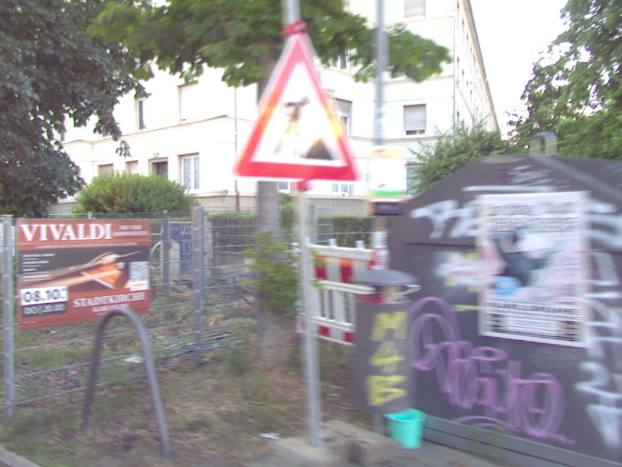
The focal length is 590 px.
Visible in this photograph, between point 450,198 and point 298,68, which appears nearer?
point 298,68

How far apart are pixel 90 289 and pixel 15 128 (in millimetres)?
5101

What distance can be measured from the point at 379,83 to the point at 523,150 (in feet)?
2.95

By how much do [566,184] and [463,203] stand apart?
59 cm

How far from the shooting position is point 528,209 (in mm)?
3333

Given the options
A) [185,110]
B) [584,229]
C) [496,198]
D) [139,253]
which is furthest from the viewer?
[185,110]

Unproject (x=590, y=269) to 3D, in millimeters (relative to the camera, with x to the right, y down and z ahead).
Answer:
(1482, 187, 3169)

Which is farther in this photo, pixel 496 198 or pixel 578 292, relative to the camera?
pixel 496 198

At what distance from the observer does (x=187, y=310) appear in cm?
834

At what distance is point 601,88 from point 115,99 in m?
14.1

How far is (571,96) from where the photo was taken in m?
19.1

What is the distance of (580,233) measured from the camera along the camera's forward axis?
3.17 metres

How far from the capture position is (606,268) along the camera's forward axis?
3131 mm

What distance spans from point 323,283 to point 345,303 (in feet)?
3.01

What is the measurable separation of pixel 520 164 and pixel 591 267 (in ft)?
2.18

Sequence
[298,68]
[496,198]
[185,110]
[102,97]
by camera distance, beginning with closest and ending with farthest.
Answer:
1. [298,68]
2. [496,198]
3. [102,97]
4. [185,110]

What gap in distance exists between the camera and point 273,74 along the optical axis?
278cm

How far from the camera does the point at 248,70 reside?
2558mm

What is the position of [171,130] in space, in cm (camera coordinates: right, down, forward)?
(-623, -447, 2588)

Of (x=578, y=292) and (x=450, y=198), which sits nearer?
(x=578, y=292)

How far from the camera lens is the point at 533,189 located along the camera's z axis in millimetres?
3337

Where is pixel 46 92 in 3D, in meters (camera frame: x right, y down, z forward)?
(-4.45, -2.30, 9.73)

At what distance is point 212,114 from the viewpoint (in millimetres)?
23966
